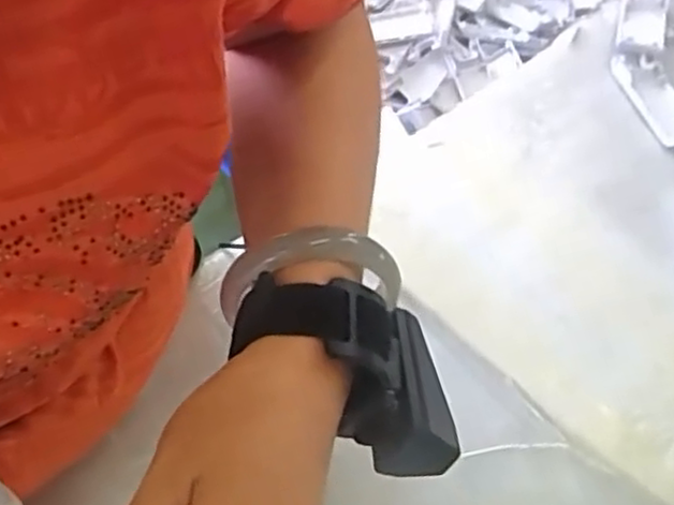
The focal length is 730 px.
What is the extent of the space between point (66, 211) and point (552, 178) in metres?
0.470

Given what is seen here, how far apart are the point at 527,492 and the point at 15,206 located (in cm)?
36.2

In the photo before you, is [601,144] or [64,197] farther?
[601,144]

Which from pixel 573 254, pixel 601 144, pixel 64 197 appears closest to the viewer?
pixel 64 197

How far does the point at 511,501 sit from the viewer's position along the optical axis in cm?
44.6

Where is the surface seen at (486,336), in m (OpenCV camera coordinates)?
(0.100, 0.060, 0.510)

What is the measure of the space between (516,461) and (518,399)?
0.043 metres

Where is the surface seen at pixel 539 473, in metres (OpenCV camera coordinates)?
(0.125, 0.141, 0.460)

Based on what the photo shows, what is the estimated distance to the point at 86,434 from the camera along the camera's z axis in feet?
1.177

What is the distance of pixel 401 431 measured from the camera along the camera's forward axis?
28.2 cm

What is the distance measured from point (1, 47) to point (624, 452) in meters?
0.430

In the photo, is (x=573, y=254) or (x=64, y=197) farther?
(x=573, y=254)

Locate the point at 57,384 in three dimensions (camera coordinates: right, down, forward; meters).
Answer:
(-0.123, 0.058, 0.303)

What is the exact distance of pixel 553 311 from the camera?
0.522 metres

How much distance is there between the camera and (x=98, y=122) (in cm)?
20.6

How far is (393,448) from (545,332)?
256 millimetres

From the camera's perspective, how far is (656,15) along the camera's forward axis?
0.731 metres

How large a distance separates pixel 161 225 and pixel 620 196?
1.532 feet

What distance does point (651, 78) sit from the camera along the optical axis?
2.246 feet

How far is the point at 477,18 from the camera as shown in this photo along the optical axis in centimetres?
87.7

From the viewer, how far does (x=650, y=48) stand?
69.7cm

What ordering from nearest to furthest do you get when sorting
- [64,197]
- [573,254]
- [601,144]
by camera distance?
[64,197], [573,254], [601,144]
